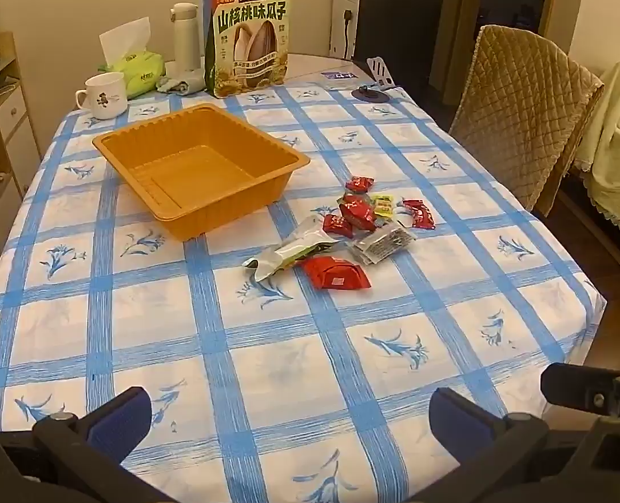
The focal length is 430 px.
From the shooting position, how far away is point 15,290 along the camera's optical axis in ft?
1.391

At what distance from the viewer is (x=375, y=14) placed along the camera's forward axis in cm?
120.5

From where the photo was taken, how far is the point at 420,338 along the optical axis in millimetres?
420

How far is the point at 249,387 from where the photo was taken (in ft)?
1.192

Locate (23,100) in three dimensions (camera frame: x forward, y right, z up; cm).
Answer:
(129.7, -108.5, 60.8)

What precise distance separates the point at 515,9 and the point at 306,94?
286.8 cm

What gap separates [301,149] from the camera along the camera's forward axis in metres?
0.702

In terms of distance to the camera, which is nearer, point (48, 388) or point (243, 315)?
point (48, 388)

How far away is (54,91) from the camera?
1353 millimetres

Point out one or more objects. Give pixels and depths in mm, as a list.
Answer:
- blue-checked tablecloth [243,359]: 386 mm
- silver-green pouch [287,251]: 470 mm
- white mug [104,95]: 744 mm
- empty orange tray [142,146]: 625 mm
- tissue pack [138,71]: 851 mm
- large sunflower-seed bag [250,40]: 818 mm

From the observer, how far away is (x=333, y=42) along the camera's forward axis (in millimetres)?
1490

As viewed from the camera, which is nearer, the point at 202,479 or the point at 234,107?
the point at 202,479

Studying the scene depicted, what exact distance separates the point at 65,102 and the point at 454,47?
8.554 feet

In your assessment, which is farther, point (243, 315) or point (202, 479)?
point (243, 315)

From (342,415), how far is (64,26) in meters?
1.591

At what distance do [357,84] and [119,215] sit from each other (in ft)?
2.118

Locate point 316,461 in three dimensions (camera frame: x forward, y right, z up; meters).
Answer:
(0.315, 0.007, -0.169)

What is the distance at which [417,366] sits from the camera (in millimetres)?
394
